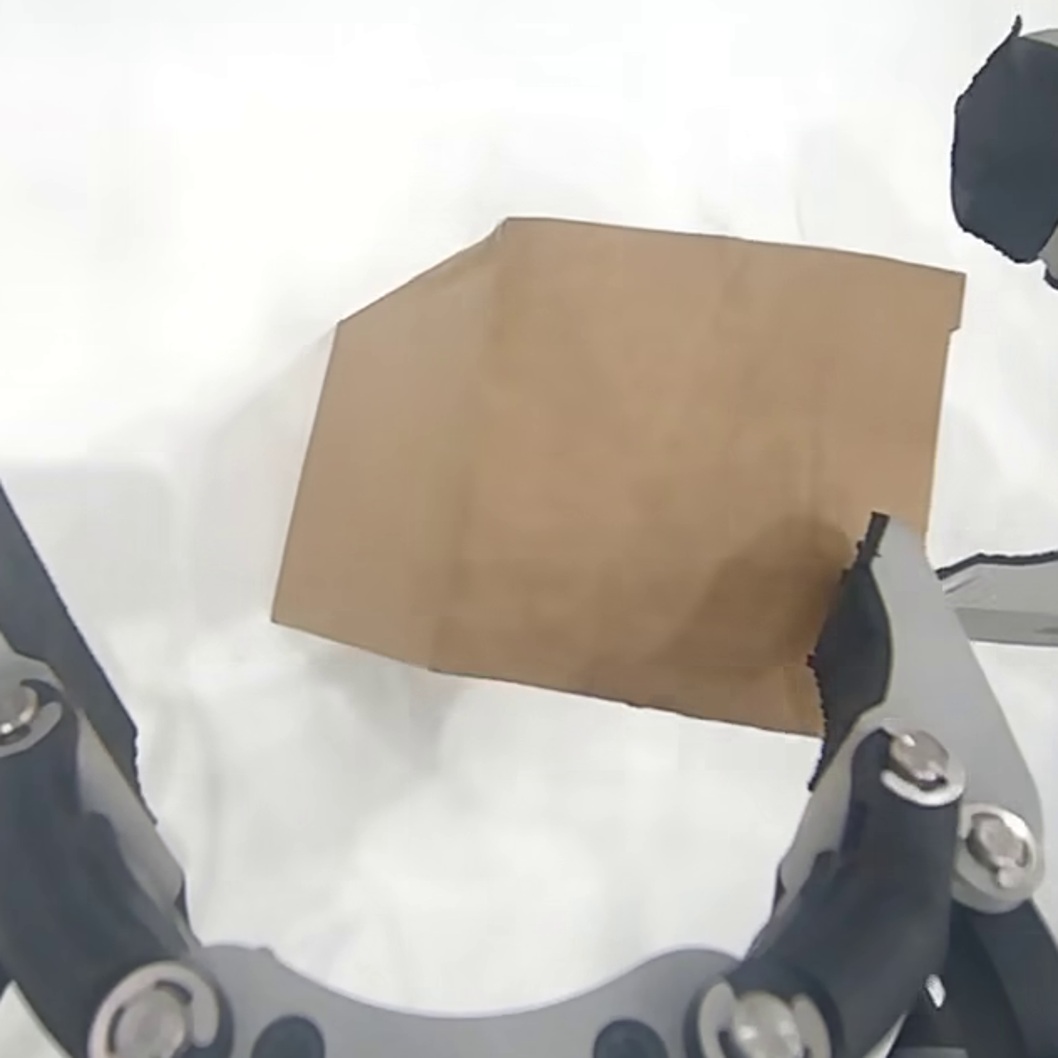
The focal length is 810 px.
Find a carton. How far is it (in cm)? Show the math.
Location: (616, 467)
Endpoints: (577, 691), (659, 232)
Size in pixels = √((659 - 577)² + (691 - 232)²) = 466 px
True size ≈ 7.3 cm
Distance from the camera = focal length · true size / size in pixels = 810 · 7.3 / 466 = 12.7 cm
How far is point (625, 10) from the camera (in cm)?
26.3
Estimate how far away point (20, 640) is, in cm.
8.8
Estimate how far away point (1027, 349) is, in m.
0.40
